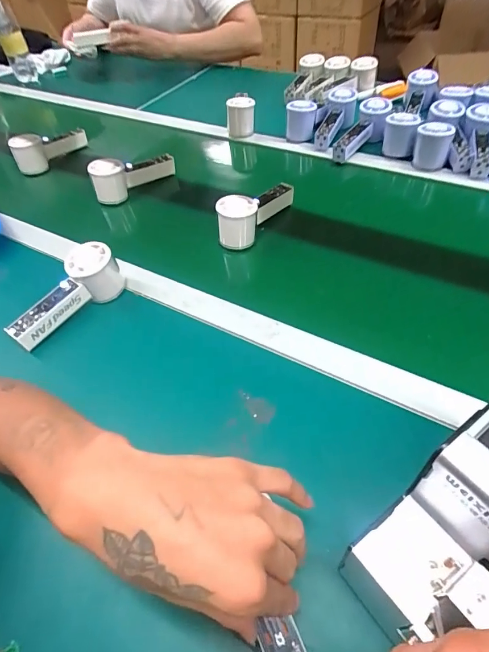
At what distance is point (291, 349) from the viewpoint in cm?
44.3

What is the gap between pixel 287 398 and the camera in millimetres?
399

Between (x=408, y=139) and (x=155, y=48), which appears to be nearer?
(x=408, y=139)

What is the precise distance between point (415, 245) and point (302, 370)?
290 millimetres

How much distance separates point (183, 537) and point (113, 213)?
2.046 feet

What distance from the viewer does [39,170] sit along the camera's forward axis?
2.613ft

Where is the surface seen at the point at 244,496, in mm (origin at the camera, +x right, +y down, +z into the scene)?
(0, 95, 220)

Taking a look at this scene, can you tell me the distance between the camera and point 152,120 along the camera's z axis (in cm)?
93.0

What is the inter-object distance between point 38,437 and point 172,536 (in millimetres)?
113

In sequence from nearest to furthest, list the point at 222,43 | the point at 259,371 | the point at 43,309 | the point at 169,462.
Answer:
1. the point at 169,462
2. the point at 259,371
3. the point at 43,309
4. the point at 222,43

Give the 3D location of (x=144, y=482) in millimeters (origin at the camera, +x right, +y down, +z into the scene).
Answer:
(-53, 84, 211)

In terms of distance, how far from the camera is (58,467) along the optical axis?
0.221 metres

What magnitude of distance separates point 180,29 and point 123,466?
4.402 ft

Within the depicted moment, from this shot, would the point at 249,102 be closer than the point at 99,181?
No

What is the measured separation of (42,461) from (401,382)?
0.322 meters

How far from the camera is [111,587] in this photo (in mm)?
304

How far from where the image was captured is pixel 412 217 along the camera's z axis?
0.857 meters

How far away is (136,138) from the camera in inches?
40.22

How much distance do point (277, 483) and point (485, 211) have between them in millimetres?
821

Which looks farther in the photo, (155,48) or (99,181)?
(155,48)

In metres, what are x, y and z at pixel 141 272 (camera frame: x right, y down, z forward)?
(-0.145, -0.075, 0.555)

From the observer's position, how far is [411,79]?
2.672 feet

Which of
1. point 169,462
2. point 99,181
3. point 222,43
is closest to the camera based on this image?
point 169,462
